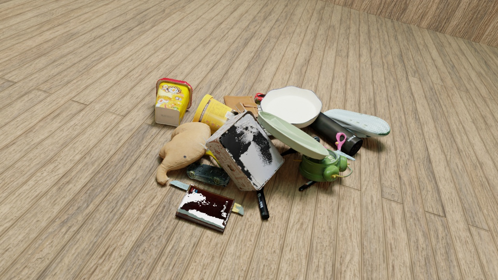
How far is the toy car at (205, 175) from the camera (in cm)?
95.3
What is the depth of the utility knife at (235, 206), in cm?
90.8
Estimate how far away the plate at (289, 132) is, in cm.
99.9
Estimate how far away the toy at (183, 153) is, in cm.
97.4
